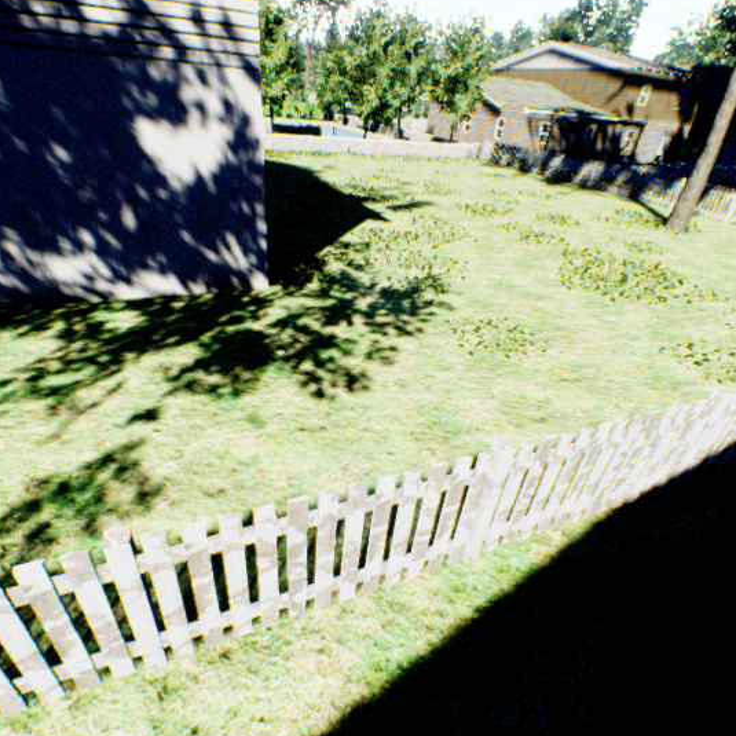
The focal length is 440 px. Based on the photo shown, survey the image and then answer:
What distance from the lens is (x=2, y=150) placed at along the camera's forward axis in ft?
20.0

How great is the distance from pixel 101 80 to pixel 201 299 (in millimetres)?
3367

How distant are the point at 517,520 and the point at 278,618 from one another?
2.09 metres

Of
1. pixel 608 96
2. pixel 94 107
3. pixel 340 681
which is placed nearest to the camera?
pixel 340 681

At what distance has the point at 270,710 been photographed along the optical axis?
2.76 meters

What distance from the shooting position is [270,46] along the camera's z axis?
25.8 meters

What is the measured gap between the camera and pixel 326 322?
24.9 feet

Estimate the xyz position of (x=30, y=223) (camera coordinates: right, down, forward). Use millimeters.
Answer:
(-5115, -2181, 6643)

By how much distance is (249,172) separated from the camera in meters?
7.47

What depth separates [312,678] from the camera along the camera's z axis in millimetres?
2931

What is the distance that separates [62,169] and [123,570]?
658cm

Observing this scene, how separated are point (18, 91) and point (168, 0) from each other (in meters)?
2.35

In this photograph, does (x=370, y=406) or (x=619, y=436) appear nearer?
(x=619, y=436)

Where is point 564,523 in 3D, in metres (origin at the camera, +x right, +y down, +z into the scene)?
(1.91, 1.52, 4.28)

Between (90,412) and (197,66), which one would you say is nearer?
(90,412)

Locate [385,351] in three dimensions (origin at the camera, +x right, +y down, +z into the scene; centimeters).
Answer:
(27, -25, 689)

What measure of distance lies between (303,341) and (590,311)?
6.00 metres

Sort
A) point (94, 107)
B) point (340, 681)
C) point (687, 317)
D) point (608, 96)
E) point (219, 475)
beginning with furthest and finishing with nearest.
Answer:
1. point (608, 96)
2. point (687, 317)
3. point (94, 107)
4. point (219, 475)
5. point (340, 681)

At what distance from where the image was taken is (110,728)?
8.53 feet

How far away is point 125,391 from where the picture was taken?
5436 mm

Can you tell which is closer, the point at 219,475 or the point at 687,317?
the point at 219,475

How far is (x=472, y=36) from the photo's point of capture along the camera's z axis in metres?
29.8

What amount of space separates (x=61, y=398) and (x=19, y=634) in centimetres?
362
